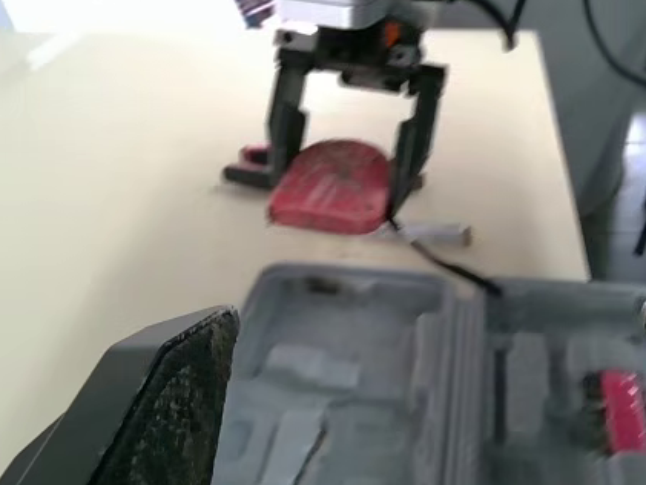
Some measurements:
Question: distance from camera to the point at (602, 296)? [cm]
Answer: It's roughly 31.5 cm from the lens.

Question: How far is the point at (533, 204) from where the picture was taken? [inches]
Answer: Estimated at 16.1 in.

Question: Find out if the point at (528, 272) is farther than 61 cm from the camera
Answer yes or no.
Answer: no

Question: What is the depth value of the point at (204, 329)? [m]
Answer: About 0.091 m from the camera.

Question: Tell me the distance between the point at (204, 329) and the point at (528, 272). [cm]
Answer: Looks like 29.9 cm.

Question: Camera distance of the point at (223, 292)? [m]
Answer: It's roughly 0.368 m from the lens.

